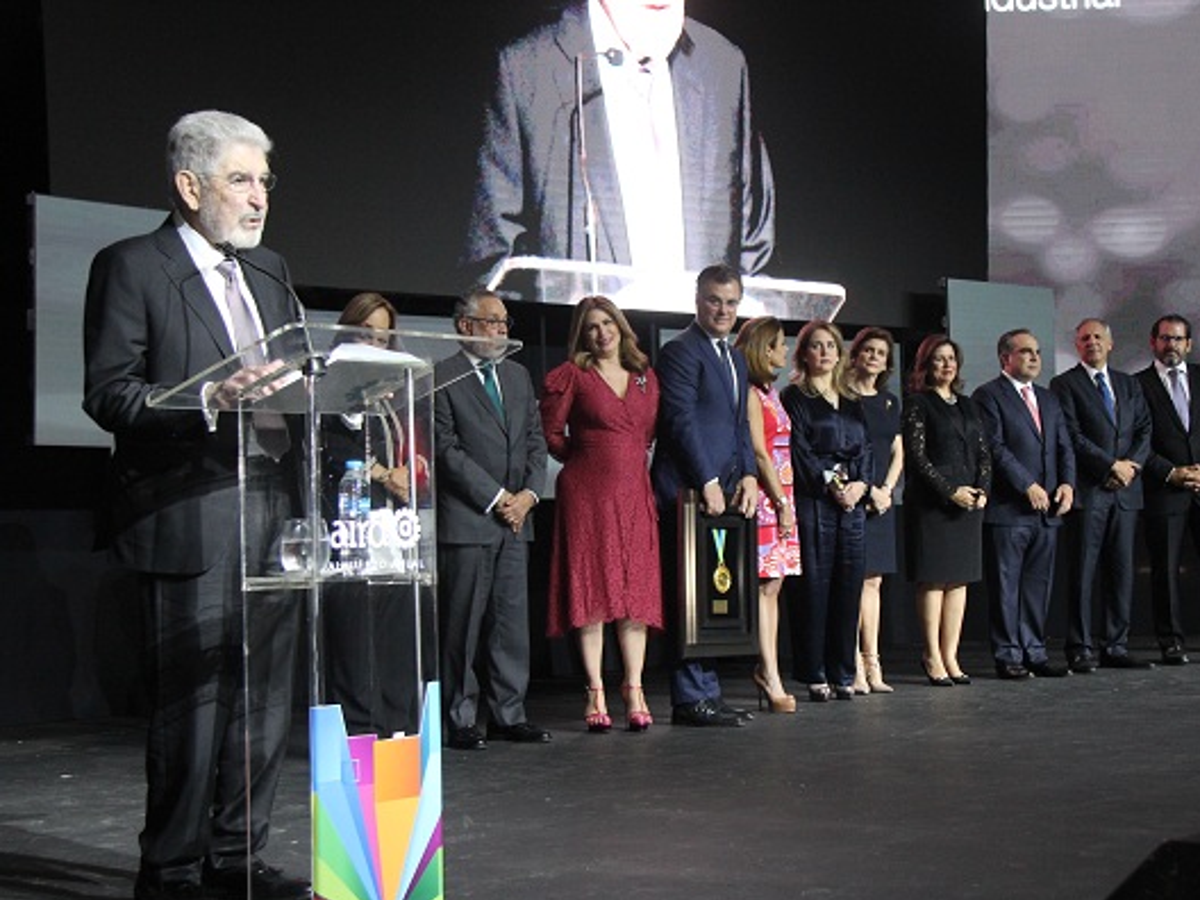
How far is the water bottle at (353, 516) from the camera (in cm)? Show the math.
Endpoints: (353, 459), (348, 573)
Actual size ~ 19.6 cm
Size in pixels = sqrt((353 - 348)**2 + (573 - 459)**2) = 114 px
Focal length ~ 1860 px
Distance from the camera = focal length * actual size / size in pixels = 1860 * 19.6 / 114 = 319.8 cm
